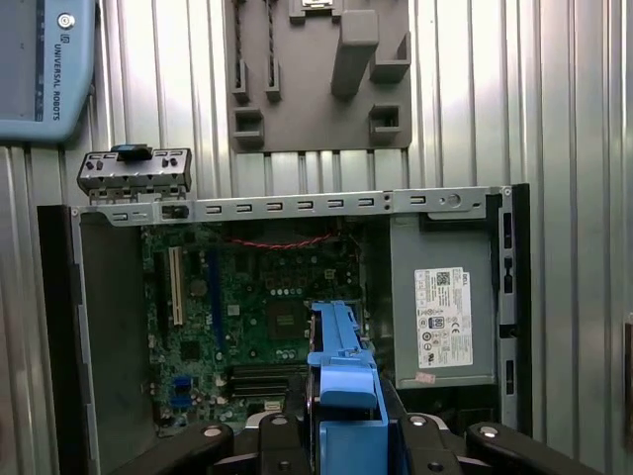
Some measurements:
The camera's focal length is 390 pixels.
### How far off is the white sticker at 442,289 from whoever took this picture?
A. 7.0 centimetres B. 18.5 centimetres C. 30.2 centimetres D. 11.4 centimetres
C

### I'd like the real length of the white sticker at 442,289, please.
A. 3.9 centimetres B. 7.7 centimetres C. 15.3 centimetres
B

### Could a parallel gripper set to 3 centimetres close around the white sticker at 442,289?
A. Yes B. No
B

